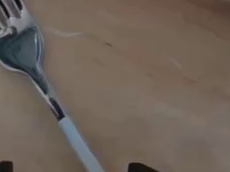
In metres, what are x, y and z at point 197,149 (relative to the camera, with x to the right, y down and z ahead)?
(0.033, 0.026, 0.136)

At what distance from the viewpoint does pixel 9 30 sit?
0.13 metres

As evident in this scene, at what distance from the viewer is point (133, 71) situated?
135 mm

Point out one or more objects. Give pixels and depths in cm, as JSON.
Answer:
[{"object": "fork", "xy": [23, 49], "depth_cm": 12.6}]

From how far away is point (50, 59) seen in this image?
0.13m

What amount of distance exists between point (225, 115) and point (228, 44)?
2.8 cm

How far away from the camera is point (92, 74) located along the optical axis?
13.4 cm

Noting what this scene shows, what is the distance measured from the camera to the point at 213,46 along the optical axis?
138 mm

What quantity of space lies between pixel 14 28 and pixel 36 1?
1.5cm

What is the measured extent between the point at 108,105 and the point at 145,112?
16 mm

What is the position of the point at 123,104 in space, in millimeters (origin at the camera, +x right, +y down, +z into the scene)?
(3, 8, 134)

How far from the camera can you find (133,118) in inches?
5.28

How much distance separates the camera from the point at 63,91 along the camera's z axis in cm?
13.1

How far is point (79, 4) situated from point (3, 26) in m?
0.03

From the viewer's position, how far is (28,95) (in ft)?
0.42
